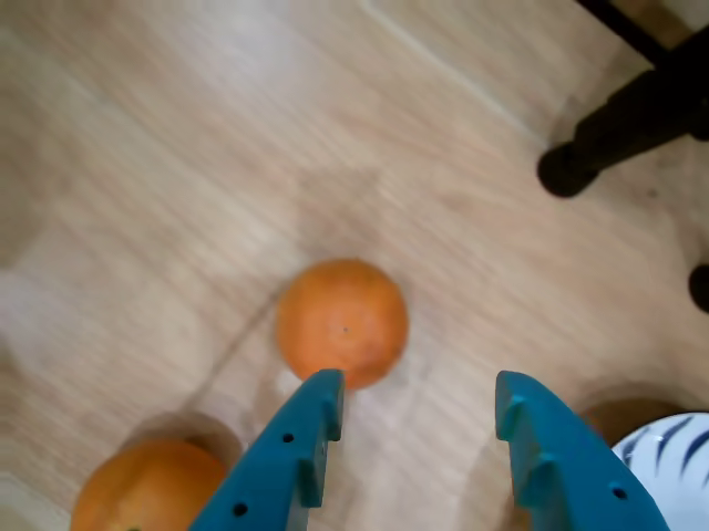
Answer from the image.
Find the depth of pixel [618, 174].
21.7 centimetres

Camera-to-pixel [575, 202] range?
22.0 centimetres

how far pixel [575, 202] from pixel [618, 174]
2.8 centimetres

